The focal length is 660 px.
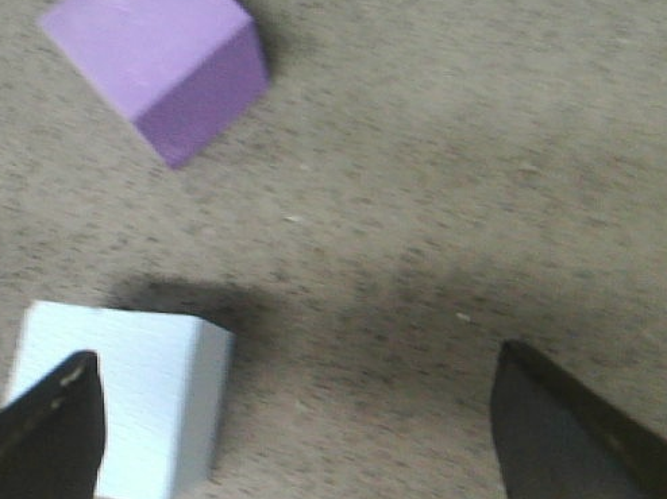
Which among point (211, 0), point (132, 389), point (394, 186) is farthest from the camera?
point (394, 186)

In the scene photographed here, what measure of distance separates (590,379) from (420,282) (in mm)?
76

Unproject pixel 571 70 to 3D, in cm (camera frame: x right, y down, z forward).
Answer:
(10.7, -8.1, 30.4)

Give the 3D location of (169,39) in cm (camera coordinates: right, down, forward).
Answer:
(-6.2, -7.9, 24.4)

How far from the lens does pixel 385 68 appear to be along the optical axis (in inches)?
12.04

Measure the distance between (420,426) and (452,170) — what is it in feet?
0.358

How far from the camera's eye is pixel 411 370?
0.277 m

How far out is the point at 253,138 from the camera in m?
0.299

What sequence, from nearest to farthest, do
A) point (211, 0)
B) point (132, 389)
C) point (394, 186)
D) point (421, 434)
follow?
point (132, 389)
point (211, 0)
point (421, 434)
point (394, 186)

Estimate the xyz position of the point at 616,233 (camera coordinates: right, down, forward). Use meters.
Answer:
(0.118, -0.007, 0.287)

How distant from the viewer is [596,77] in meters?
0.303

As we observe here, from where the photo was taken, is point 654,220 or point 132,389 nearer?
point 132,389

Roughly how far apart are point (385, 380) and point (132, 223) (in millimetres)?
129

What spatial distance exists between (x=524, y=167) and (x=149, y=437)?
0.622ft

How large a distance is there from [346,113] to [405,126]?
2.7 cm

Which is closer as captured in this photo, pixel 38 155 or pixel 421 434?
pixel 421 434

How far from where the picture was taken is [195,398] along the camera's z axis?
0.231 meters

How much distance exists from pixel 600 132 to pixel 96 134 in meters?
0.226

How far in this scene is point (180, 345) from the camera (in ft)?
0.713

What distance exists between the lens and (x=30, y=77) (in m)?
0.308

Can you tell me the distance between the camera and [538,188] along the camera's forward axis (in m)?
0.292

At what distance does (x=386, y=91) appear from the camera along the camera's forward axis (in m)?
0.303

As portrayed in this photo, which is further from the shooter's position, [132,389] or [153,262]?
[153,262]
